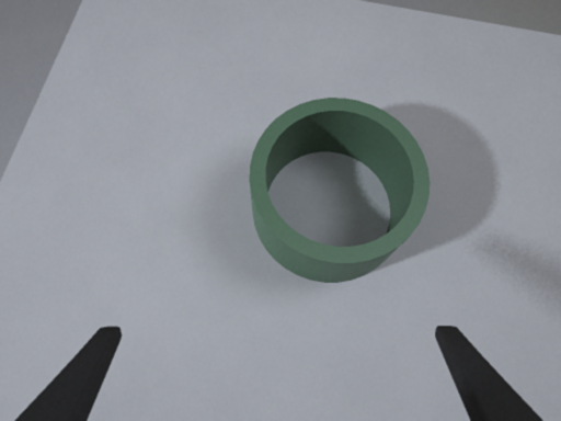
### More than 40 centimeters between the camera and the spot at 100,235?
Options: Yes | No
No

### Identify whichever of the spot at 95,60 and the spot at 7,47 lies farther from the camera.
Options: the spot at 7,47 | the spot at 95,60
the spot at 7,47

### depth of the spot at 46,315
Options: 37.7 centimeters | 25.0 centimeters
25.0 centimeters

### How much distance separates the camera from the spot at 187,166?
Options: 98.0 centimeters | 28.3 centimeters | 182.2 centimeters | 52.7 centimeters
28.3 centimeters

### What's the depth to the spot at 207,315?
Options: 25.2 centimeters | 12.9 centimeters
25.2 centimeters

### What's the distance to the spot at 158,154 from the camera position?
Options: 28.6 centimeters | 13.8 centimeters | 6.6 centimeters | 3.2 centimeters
28.6 centimeters

